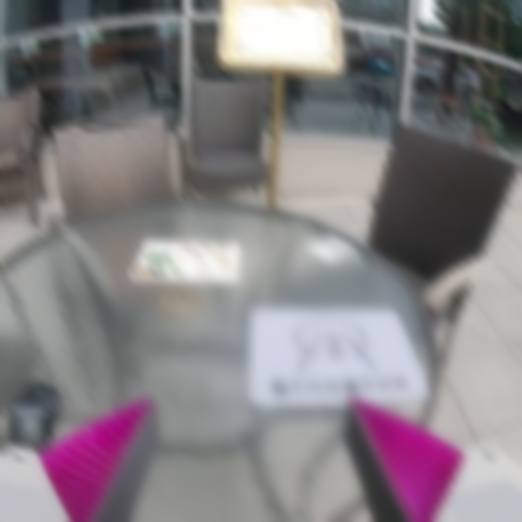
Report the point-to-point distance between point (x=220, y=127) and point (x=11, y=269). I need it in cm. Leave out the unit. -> 218.0
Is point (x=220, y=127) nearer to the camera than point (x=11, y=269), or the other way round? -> point (x=11, y=269)
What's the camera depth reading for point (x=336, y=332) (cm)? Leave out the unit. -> 63.5
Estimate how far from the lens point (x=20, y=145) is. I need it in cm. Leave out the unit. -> 258.7
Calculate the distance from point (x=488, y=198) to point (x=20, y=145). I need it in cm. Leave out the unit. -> 313.4
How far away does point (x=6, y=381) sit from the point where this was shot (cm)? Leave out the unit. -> 48.2
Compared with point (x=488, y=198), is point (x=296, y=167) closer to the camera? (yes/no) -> no
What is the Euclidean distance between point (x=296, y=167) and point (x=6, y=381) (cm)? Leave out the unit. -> 293.5
